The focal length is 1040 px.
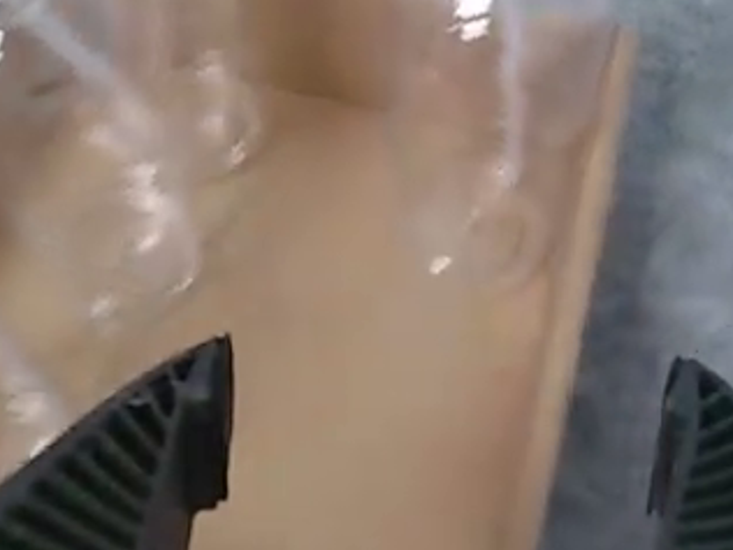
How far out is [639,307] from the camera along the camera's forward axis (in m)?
0.29

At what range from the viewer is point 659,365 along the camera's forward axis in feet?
0.91

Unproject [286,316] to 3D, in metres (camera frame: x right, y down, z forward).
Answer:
(-0.021, 0.011, 0.280)

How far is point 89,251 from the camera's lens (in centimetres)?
26.8

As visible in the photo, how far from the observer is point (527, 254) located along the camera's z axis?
0.910 feet

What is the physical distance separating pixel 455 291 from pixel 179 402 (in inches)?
6.71

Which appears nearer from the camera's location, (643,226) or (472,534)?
(472,534)

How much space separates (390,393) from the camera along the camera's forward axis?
0.884 feet

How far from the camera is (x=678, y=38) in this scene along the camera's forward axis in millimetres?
339

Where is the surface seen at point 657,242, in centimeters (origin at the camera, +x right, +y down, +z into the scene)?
(8.3, -0.9, 29.9)

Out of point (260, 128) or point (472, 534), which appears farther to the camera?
point (260, 128)

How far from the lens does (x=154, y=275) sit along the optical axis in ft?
0.91

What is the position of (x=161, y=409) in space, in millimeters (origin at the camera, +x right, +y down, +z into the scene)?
(-22, 15, 116)

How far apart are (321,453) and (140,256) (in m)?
0.07

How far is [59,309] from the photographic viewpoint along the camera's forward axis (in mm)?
286

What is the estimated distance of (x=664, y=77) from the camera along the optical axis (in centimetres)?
33.1

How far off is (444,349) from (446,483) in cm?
3.4

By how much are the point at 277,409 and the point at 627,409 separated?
3.50 inches

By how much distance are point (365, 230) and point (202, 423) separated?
0.578 ft

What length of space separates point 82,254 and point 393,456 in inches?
3.68
